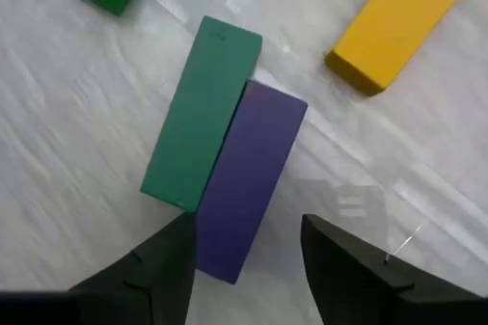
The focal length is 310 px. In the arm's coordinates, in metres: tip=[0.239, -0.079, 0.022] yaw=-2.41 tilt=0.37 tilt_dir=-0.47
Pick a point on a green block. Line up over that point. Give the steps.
Green block: at (226, 49)
Spot straight below the gripper: (254, 222)
Error right in the picture ≈ -0.011 m
Error up in the picture ≈ 0.065 m
Picture right, in the arm's axes = (cos(yaw), sin(yaw)) = (cos(-2.41), sin(-2.41)) = (-0.744, -0.668)
Picture up, in the arm's axes = (-sin(yaw), cos(yaw)) = (0.668, -0.744)
Move = error right * picture right + error up * picture up = -0.011 * (-0.744, -0.668) + 0.065 * (0.668, -0.744) = (0.052, -0.041) m
New position = tip + move = (0.239, -0.079) + (0.052, -0.041) = (0.291, -0.120) m
Distance to move = sqrt(0.052^2 + (-0.041)^2) = 0.066 m
Lined up before the move (within 0.02 m)? 0.066 >= 0.02, so no
